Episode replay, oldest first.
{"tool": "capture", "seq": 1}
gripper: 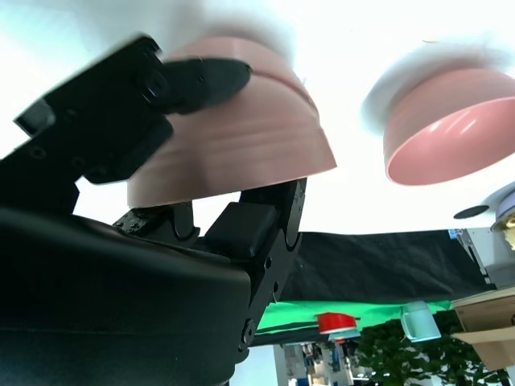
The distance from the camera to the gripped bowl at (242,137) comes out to 117 millimeters.
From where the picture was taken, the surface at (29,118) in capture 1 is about 69 millimeters away.
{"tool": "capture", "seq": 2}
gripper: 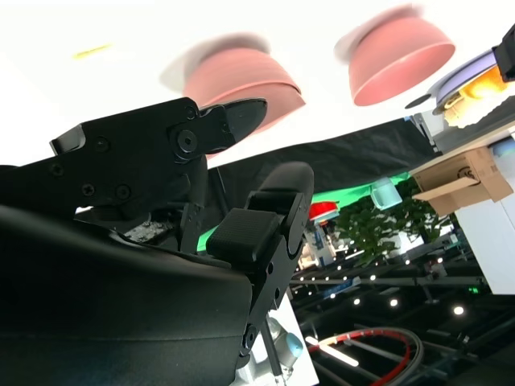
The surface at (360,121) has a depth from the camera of 676 millimeters.
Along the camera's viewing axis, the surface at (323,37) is 337 millimeters out.
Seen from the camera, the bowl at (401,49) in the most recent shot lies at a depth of 316 millimeters.
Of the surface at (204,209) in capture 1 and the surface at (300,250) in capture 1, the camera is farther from the surface at (300,250) in capture 1.
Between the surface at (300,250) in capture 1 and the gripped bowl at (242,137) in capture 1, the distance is 690 millimeters.
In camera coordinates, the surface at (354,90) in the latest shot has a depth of 364 millimeters.
